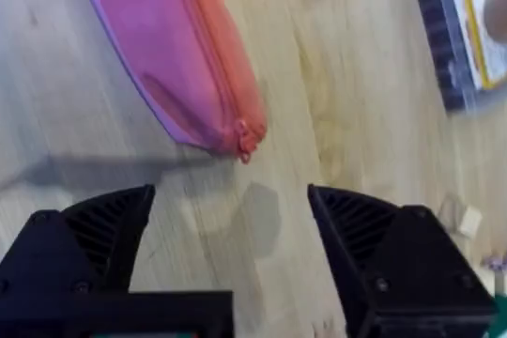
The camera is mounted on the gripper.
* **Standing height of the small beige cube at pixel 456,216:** 31 millimeters
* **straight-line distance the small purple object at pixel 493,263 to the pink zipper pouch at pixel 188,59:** 461 millimeters
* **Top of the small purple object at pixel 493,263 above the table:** 22 millimeters
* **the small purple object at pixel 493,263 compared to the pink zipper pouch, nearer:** the pink zipper pouch
